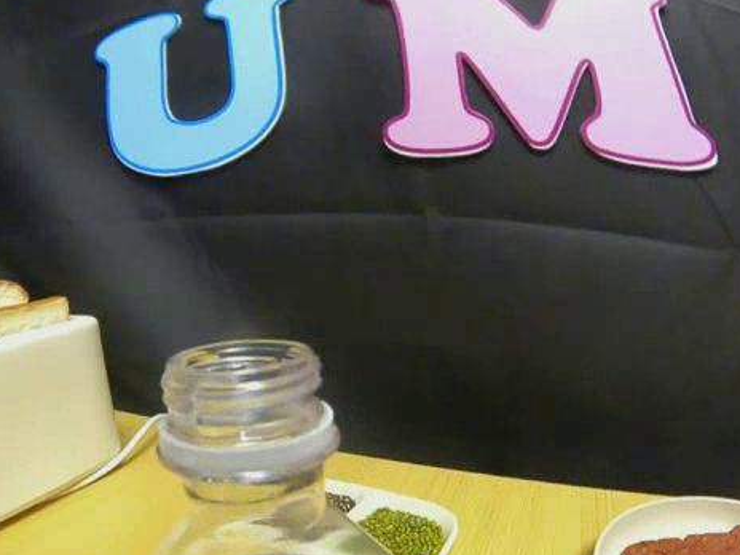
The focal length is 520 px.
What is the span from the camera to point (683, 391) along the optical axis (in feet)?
1.435

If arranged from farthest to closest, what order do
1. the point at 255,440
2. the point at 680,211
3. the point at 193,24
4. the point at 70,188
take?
the point at 70,188 > the point at 193,24 > the point at 680,211 > the point at 255,440

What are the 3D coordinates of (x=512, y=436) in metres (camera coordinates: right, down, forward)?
(0.149, 0.174, 0.492)

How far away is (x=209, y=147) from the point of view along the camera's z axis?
1.931ft

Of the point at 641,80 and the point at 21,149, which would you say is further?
the point at 21,149

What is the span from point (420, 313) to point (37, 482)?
39.8 cm

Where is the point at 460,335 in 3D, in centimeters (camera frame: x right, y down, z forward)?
(8.9, 6.2, 50.9)

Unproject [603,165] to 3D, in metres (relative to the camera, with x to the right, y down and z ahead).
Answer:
(0.223, -0.135, 0.459)

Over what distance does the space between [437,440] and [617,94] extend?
1.486 feet

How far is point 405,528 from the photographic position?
287 millimetres

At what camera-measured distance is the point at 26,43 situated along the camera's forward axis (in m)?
0.700

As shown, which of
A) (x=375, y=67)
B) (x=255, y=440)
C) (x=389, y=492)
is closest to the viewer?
(x=255, y=440)

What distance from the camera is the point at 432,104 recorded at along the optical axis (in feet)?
1.663

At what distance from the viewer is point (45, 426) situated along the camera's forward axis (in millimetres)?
352

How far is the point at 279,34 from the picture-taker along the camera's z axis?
555mm

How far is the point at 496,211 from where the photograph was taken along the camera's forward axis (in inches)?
19.41

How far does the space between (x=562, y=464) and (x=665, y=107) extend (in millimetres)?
429

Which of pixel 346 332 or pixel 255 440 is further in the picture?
pixel 346 332

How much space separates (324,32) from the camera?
21.23 inches

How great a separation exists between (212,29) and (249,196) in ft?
0.908

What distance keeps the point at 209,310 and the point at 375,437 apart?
25.8cm

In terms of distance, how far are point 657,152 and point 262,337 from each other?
0.481 metres

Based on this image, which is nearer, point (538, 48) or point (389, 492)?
point (389, 492)
